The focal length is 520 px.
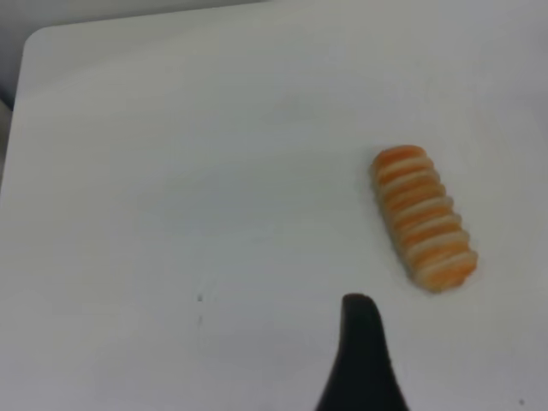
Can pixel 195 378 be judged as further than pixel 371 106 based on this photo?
No

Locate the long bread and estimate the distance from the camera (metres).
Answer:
[424, 217], 0.484 metres

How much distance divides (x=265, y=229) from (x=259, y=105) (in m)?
0.151

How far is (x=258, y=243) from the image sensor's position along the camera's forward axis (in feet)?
1.730

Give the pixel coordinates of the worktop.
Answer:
(215, 171)

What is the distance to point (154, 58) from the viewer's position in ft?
2.074

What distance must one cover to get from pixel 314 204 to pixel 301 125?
0.319 feet

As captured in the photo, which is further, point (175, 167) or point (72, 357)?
point (175, 167)

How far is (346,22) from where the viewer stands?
634 mm

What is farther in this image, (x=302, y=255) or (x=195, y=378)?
(x=302, y=255)

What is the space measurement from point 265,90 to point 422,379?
0.350 metres

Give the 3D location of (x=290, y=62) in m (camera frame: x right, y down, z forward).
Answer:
(0.013, -0.176, 0.616)

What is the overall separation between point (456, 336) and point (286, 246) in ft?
0.585

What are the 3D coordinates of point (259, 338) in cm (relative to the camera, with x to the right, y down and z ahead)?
(-1.9, 11.8, 48.9)

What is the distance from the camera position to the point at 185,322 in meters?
0.500

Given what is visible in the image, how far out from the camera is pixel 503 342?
0.474m

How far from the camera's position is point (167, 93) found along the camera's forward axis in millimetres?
610

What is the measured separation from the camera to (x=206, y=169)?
0.566 meters

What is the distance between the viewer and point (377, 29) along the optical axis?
62.7 cm
